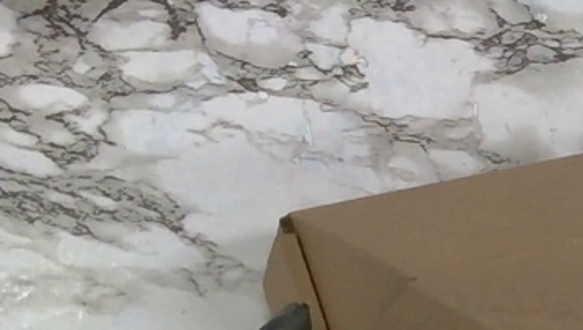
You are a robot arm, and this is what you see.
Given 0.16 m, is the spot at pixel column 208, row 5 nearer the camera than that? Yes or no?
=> No
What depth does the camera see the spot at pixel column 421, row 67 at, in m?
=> 0.293 m
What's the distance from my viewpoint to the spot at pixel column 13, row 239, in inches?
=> 9.7 in
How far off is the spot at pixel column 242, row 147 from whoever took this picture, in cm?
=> 26.9 cm
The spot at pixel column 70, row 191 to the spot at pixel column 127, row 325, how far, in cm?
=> 4.9 cm
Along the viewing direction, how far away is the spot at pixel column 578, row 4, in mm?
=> 319 mm
